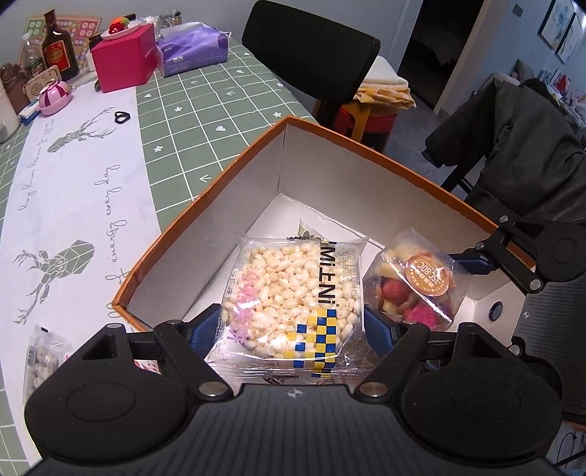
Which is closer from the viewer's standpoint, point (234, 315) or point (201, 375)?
point (201, 375)

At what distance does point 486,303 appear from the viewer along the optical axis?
0.830ft

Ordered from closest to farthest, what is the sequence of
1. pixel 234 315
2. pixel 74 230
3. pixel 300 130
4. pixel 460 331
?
pixel 460 331 < pixel 234 315 < pixel 300 130 < pixel 74 230

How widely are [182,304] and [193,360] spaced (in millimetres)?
161

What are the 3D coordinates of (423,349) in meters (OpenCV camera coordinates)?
(0.043, 0.035, 0.081)

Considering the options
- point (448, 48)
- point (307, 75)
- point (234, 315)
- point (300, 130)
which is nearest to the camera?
point (234, 315)

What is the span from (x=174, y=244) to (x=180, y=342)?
0.099 m

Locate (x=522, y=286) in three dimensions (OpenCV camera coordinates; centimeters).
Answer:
(12.3, 2.2, 10.8)

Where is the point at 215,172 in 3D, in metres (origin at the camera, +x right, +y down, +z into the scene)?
(-0.099, -0.092, 0.326)

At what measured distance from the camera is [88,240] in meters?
0.257

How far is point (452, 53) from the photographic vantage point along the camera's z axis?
1912 millimetres

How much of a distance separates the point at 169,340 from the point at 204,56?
1.902 feet

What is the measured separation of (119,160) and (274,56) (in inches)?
17.23

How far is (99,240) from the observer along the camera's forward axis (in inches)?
10.21

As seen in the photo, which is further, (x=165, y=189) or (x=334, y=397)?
(x=165, y=189)

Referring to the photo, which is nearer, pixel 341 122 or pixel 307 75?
pixel 307 75

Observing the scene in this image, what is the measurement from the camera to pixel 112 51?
13.27 inches

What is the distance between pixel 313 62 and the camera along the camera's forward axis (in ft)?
1.563

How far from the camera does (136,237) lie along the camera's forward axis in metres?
0.269

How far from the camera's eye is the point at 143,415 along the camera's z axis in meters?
0.045

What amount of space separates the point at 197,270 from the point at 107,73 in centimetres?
50.3

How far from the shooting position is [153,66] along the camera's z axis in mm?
447

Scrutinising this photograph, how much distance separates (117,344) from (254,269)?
0.282 feet
